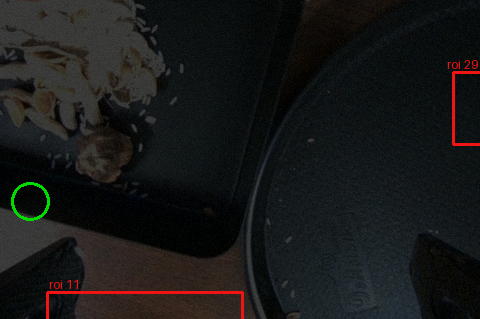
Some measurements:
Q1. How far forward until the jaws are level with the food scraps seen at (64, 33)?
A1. 6.6 in

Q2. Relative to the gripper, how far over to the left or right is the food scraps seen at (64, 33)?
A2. 4.8 in to the left

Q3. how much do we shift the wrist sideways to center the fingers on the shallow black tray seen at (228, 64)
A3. 0.5 in to the left

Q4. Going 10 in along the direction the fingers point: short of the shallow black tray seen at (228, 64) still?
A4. No

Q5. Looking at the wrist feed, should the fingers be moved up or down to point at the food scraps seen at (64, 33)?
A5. Up

